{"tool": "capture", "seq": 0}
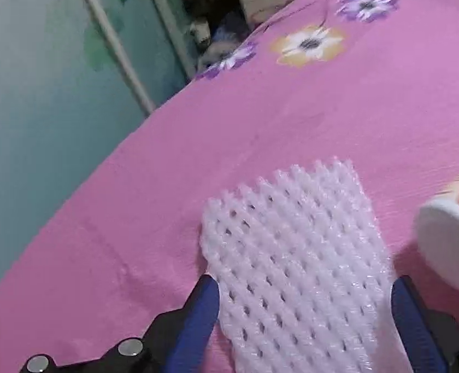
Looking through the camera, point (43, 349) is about 17.6 centimeters away.
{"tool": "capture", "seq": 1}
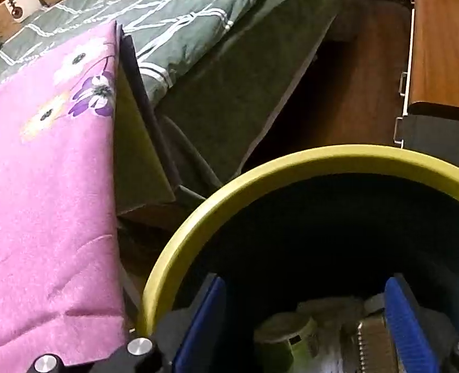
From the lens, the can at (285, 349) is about 25.0 centimeters away.
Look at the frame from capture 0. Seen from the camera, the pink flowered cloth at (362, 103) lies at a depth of 20.8 centimeters.
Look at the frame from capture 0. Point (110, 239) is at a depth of 21.1 centimeters.
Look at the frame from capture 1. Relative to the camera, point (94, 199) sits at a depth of 18.9 centimeters.
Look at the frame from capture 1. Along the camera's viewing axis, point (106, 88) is 27.5 centimeters out.
